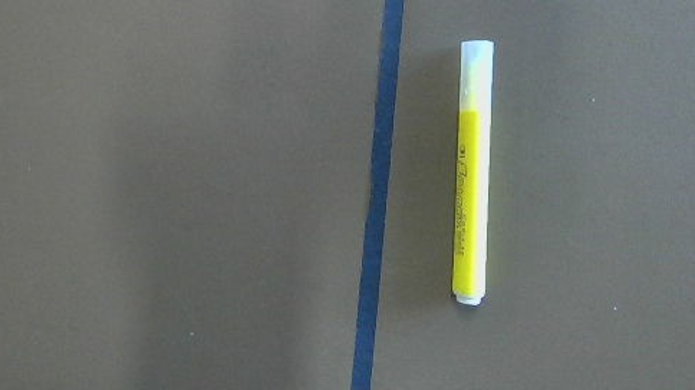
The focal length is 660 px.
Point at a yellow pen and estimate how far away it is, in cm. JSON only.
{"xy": [477, 58], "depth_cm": 33.5}
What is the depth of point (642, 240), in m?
0.332
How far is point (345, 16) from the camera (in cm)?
35.7
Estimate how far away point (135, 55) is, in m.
0.374
